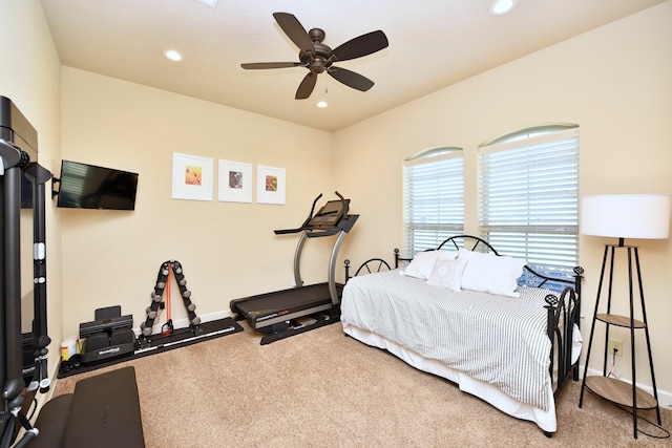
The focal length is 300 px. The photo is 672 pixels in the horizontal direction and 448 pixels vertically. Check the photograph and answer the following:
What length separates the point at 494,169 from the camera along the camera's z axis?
3.18 metres

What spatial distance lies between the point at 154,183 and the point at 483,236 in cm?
383

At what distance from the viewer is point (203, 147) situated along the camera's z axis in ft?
12.6

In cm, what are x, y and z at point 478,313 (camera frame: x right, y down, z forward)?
(106, 66, 219)

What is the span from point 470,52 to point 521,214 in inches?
64.3

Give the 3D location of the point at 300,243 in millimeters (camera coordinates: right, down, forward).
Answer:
(-536, 304, 4508)

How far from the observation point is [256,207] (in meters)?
4.29

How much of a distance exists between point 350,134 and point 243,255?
8.34 ft

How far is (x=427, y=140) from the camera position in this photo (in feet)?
12.2

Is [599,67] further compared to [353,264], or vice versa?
[353,264]

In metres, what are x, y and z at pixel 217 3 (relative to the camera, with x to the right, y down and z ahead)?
(-0.85, -1.58, 2.12)

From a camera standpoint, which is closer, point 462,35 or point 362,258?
point 462,35

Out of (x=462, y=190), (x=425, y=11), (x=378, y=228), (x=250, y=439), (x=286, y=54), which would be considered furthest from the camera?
(x=378, y=228)

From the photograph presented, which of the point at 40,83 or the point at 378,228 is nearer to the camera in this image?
the point at 40,83

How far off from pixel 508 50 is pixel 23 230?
11.8 feet

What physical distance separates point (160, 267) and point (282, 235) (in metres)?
1.69

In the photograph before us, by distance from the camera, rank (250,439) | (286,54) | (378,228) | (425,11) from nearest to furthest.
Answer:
(250,439)
(425,11)
(286,54)
(378,228)

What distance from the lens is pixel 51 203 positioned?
2574mm

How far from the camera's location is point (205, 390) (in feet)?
7.75

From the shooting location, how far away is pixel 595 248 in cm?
247

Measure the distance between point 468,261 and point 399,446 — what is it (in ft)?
5.75

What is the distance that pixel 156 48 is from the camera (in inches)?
105

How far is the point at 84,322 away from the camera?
3100 millimetres
